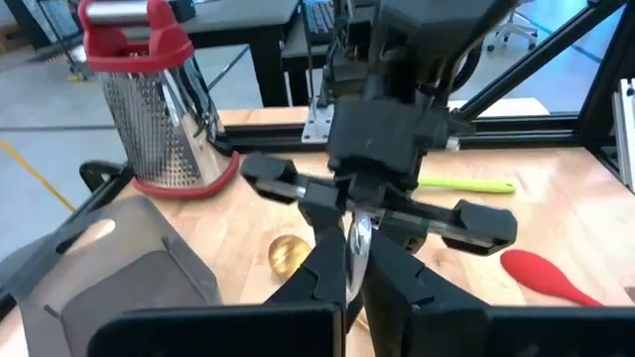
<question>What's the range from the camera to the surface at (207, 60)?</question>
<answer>336.4 cm</answer>
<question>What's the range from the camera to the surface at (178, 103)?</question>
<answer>40.2 cm</answer>
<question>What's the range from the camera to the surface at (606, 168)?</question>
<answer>43.5 cm</answer>
